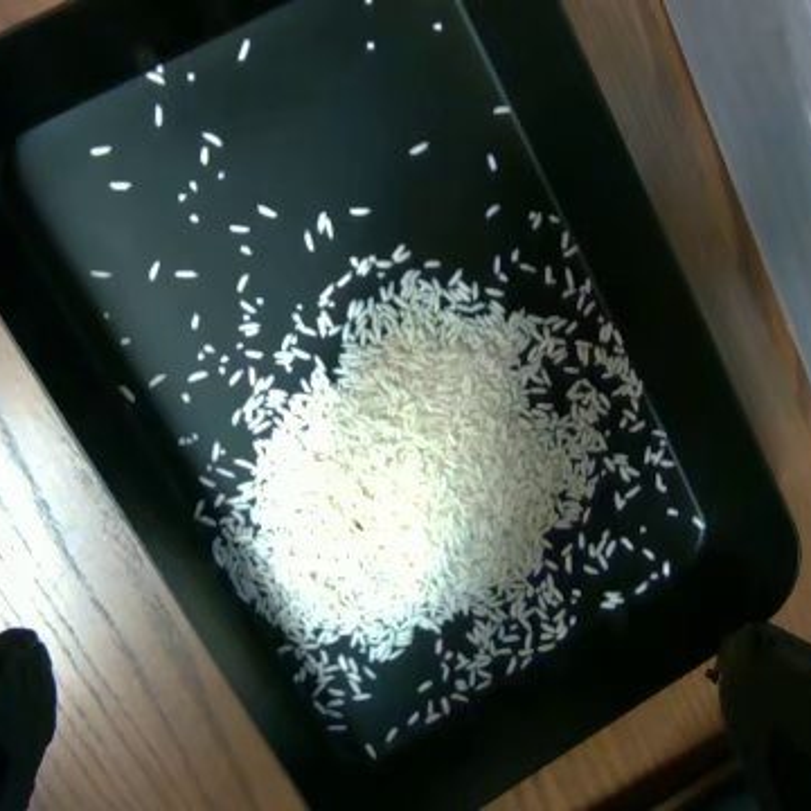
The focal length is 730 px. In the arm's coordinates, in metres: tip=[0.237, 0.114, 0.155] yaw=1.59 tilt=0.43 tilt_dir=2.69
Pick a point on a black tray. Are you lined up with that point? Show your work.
Black tray: pixel (84, 48)
Going straight down, the gripper lands at: (282, 468)
Offset right in the picture ≈ -0.059 m
Offset up in the picture ≈ 0.126 m
Picture right, in the arm's axes = (cos(yaw), sin(yaw)) = (cos(1.59), sin(1.59)) = (-0.019, 1.000)
Picture up, in the arm's axes = (-sin(yaw), cos(yaw)) = (-1.000, -0.019)
Move = offset right × picture right + offset up × picture up = -0.059 × (-0.019, 1.000) + 0.126 × (-1.000, -0.019) = (-0.125, -0.061) m
Goal = tip + move = (0.237, 0.114) + (-0.125, -0.061) = (0.112, 0.053) m
Length of the move = √((-0.125)² + (-0.061)²) = 0.139 m
Lined up (within 0.02 m)? 0.139 ≥ 0.02, so no
